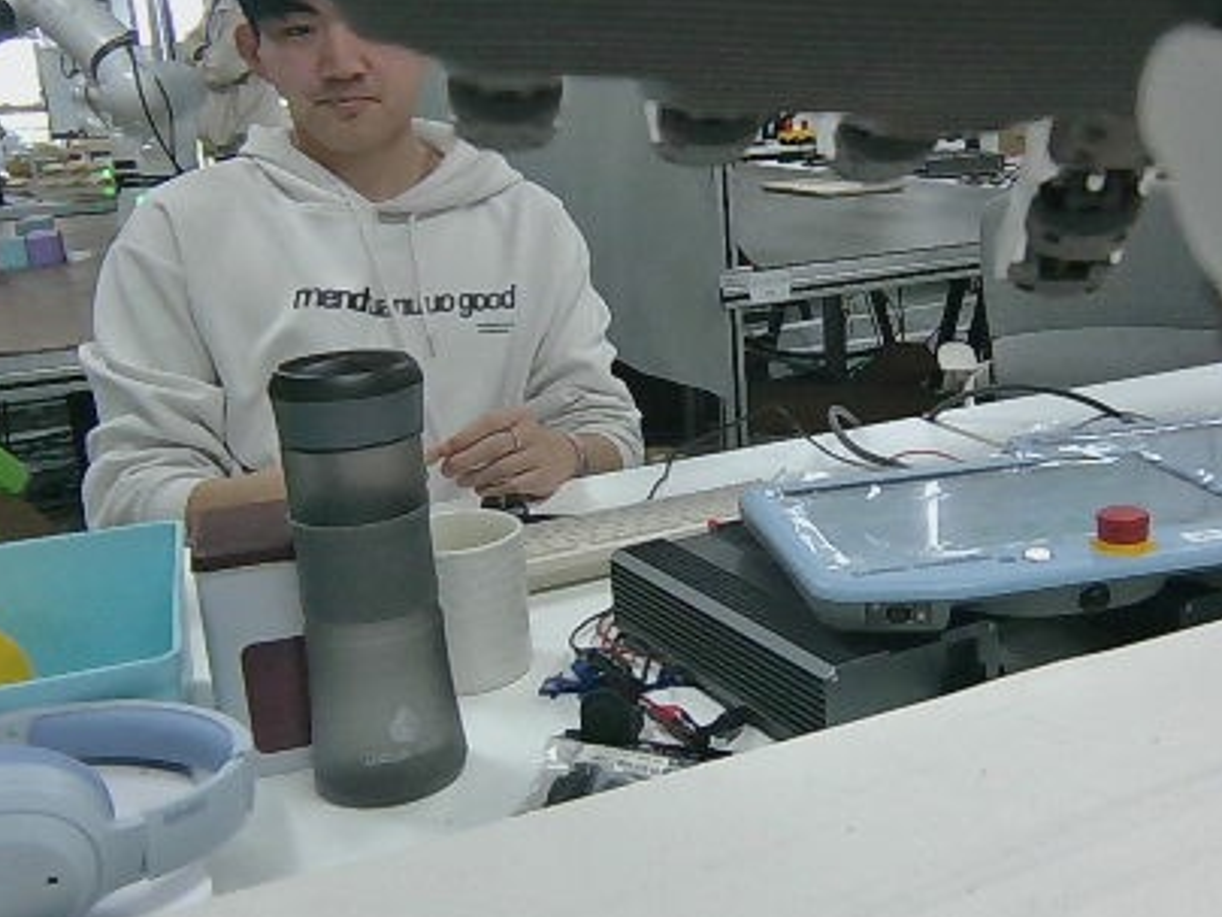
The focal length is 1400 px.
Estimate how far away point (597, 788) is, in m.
0.694
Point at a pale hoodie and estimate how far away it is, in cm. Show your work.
Pixel: (255, 258)
Endpoints: (95, 337), (588, 279)
Span in pixels = √((588 - 95)² + (337 - 279)²) = 496 px
Real span ≈ 49.8 cm
Depth = focal length · real span / span in pixels = 1400 · 49.8 / 496 = 140.6 cm
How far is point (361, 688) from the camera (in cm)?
72.3
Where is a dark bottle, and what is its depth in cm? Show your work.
Pixel: (391, 742)
Endpoints: (342, 351), (394, 802)
Span in pixels = √((394 - 342)² + (802 - 351)²) = 454 px
Real span ≈ 23.6 cm
Depth = focal length · real span / span in pixels = 1400 · 23.6 / 454 = 72.8 cm
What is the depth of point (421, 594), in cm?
72.4
